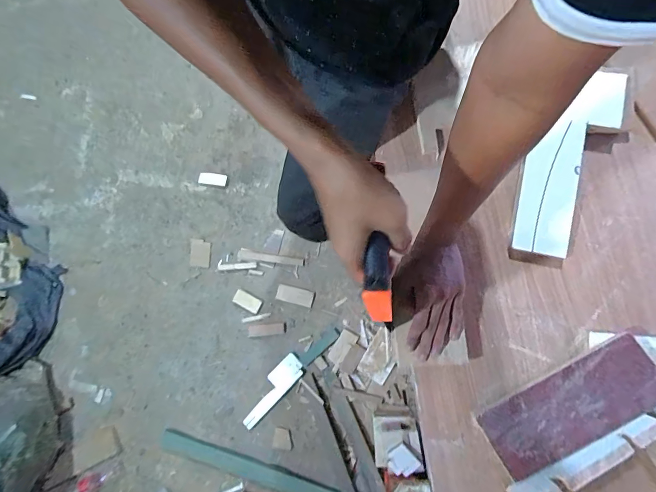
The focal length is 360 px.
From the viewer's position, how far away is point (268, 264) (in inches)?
52.38

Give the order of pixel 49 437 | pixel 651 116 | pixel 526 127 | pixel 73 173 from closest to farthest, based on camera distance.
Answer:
pixel 526 127 < pixel 651 116 < pixel 49 437 < pixel 73 173

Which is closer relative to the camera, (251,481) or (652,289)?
(652,289)

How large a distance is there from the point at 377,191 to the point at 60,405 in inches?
57.94

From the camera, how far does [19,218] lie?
1393 mm

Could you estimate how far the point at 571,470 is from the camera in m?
0.453

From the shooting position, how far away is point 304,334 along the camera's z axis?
1.264 meters

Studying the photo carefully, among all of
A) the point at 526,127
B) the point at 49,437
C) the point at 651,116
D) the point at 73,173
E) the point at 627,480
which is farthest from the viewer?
the point at 73,173

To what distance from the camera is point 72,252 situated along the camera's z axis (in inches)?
53.20

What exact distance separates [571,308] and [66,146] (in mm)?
1765

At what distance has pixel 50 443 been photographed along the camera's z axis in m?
1.170

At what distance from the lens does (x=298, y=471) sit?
118.0 cm

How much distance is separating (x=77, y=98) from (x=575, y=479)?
1.985 m

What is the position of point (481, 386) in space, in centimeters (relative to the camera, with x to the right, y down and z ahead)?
(22.2, 20.3, 51.8)

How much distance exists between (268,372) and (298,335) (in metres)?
0.161

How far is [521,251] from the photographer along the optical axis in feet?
1.795

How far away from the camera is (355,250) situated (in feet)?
0.977

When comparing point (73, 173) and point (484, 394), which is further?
point (73, 173)

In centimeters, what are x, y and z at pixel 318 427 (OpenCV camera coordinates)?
(-3.1, 61.2, 120.9)

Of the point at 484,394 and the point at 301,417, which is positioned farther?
the point at 301,417

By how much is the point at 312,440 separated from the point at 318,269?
0.576 m

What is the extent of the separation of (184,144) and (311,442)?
3.942ft

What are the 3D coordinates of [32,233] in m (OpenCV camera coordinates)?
(-1.129, -0.047, 1.372)
